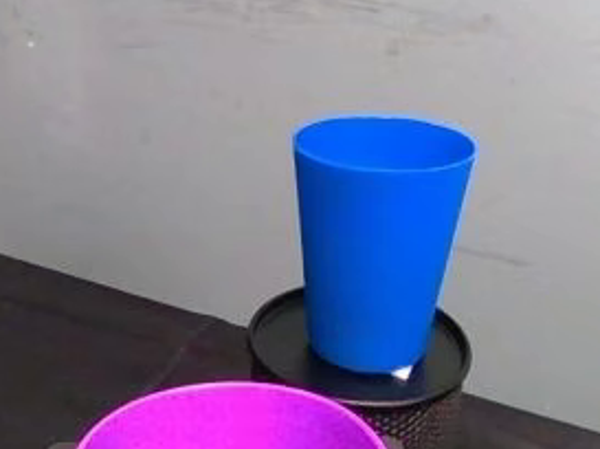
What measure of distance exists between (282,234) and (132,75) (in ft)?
0.698

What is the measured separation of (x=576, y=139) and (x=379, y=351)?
0.417 metres

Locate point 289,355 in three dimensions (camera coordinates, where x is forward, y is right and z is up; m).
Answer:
(0.334, -0.005, -0.049)

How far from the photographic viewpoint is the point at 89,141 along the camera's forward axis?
0.894 meters

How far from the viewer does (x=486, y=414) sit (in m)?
0.468

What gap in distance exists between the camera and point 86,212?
93.1 cm

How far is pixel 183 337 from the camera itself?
514mm

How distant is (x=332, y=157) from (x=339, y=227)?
4.6cm

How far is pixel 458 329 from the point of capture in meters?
0.353

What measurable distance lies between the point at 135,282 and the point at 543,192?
0.445 metres

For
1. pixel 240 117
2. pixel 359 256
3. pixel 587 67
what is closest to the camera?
pixel 359 256

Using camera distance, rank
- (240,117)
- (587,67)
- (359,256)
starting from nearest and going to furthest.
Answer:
(359,256) < (587,67) < (240,117)

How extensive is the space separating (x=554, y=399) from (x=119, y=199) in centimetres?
45.7

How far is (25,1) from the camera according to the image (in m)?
0.858

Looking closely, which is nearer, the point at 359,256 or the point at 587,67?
the point at 359,256

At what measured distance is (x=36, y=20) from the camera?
0.861 metres

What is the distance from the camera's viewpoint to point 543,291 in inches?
29.21

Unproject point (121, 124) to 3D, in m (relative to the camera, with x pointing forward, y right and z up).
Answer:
(0.865, -0.182, 0.102)

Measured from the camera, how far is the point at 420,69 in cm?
71.0

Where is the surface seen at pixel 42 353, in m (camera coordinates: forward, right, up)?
(0.489, -0.149, -0.075)

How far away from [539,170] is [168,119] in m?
0.344
